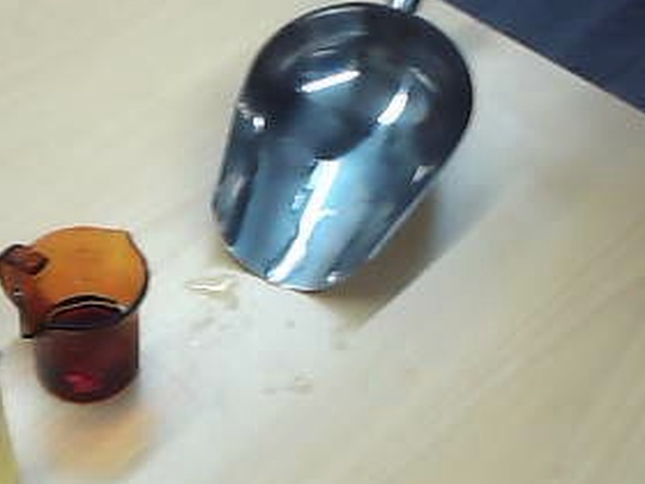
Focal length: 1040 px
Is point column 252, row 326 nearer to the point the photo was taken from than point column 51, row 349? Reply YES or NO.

NO.

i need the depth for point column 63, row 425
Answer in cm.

Approx. 46.1 cm.

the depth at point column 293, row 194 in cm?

Approx. 54.2 cm.

